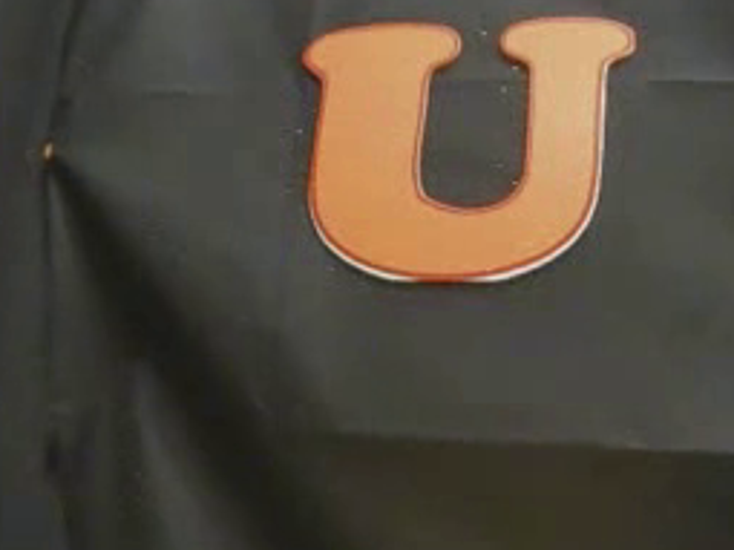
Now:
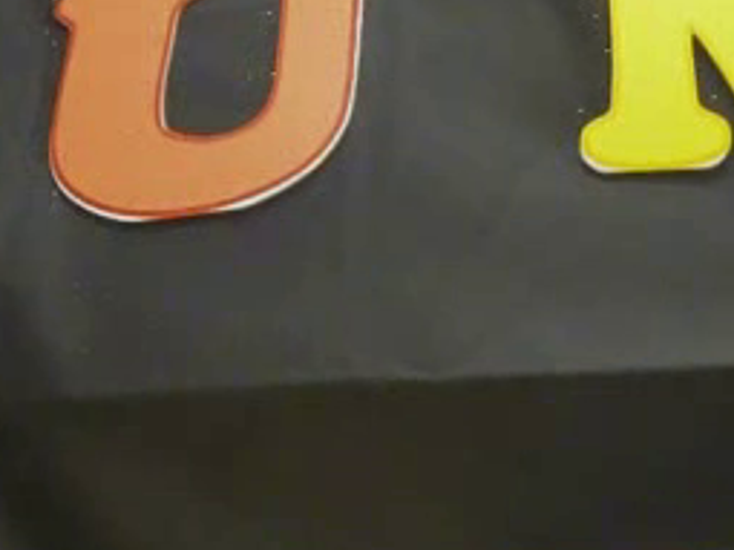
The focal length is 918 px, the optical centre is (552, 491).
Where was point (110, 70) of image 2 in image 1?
[365, 128]
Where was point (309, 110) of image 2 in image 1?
[557, 195]
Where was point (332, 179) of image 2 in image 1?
[577, 262]
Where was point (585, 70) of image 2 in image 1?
out of view
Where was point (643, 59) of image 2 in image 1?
out of view
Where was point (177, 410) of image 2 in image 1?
[431, 454]
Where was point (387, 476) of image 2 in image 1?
[612, 524]
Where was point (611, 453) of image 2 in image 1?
out of view
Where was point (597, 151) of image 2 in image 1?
out of view
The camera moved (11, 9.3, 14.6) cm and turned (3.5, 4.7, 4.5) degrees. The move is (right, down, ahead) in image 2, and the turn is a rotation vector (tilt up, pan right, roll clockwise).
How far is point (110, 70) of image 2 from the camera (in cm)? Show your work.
Same point in image 1: (365, 128)
Lens distortion: too large to triangulate
Estimated depth ~ 64.8 cm
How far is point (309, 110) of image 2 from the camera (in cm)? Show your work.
Same point in image 1: (557, 195)
Lens distortion: too large to triangulate
Estimated depth ~ 64.5 cm
